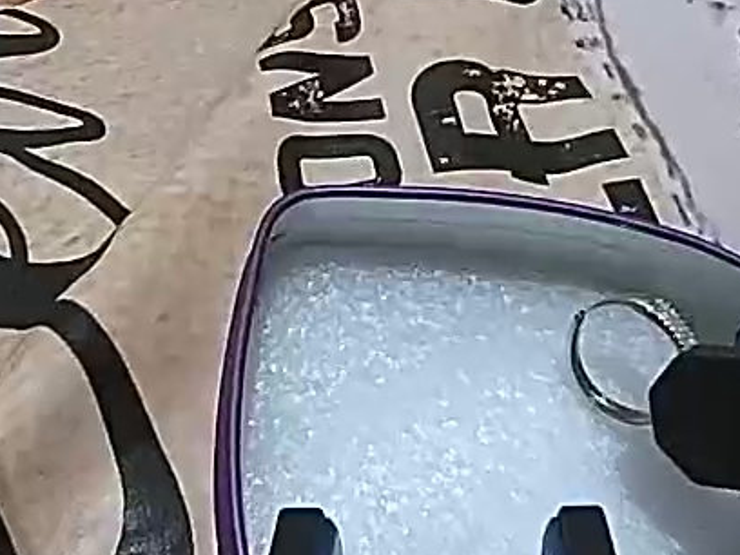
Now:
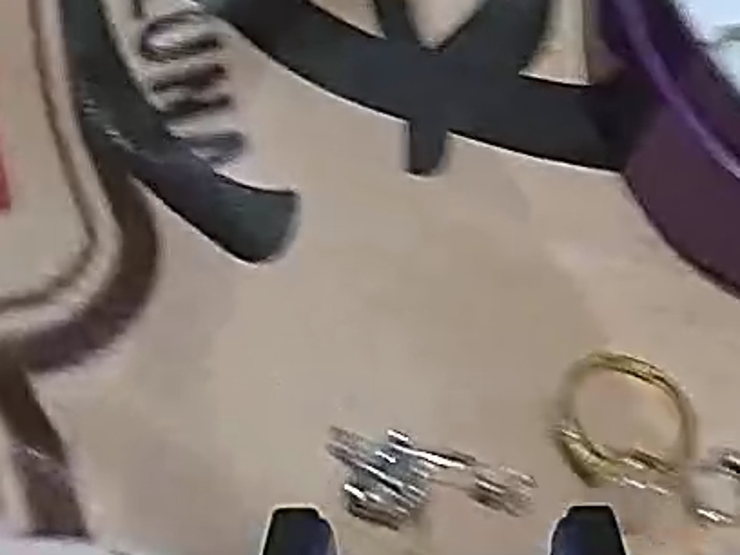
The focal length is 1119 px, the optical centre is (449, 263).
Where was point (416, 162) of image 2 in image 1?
out of view
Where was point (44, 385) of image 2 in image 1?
out of view
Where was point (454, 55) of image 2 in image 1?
out of view
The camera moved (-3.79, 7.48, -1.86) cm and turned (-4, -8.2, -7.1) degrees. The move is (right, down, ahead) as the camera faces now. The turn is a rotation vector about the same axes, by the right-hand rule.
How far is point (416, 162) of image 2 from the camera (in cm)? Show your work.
In image 1: out of view, so can't triangulate
Estimated depth ~ 16.9 cm
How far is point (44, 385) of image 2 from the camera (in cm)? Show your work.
In image 1: out of view, so can't triangulate
Estimated depth ~ 13.3 cm
